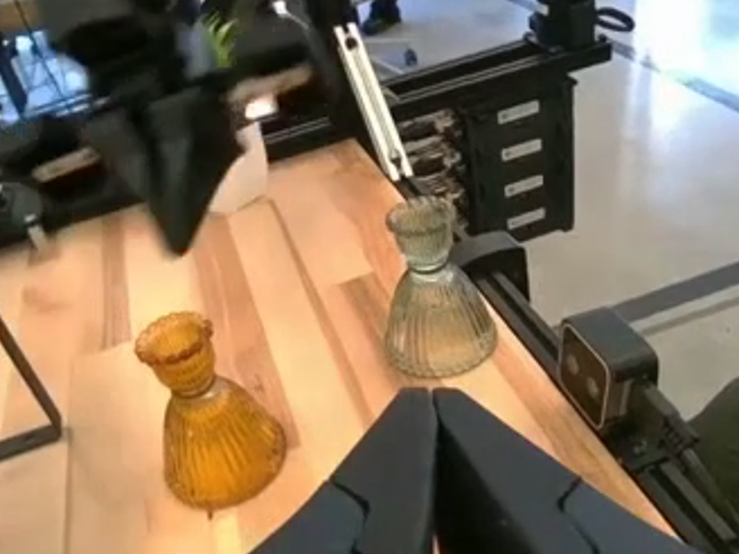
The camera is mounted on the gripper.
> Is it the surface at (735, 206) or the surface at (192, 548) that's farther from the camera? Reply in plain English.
the surface at (735, 206)
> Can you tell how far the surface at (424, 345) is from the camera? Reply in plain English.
The surface at (424, 345) sits about 0.471 meters away.
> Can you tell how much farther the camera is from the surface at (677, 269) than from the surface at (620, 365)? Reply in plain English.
Looks like 1.747 meters.
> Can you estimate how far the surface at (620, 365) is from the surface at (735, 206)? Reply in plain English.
Estimated: 2.234 meters.
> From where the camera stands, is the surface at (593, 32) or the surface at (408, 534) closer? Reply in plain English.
The surface at (408, 534), by the look of it.
